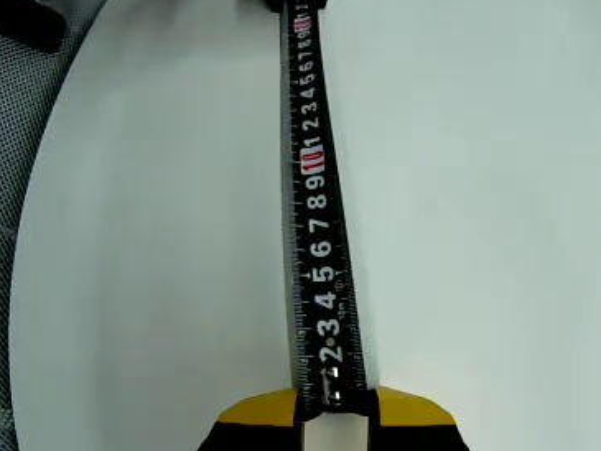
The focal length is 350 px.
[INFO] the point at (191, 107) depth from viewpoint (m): 0.18
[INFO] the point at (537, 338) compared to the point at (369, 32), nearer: point at (537, 338)
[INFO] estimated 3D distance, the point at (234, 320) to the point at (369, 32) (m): 0.18
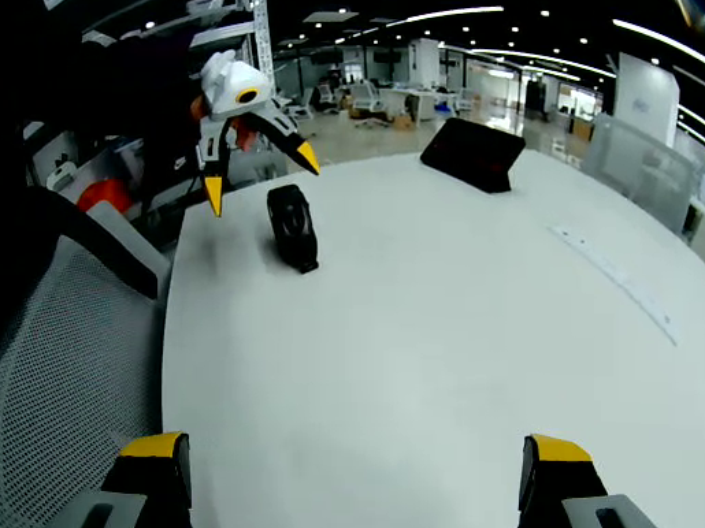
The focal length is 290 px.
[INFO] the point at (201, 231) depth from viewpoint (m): 0.47
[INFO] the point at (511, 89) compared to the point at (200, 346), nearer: point at (200, 346)
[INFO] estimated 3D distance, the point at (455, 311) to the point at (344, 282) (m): 0.13
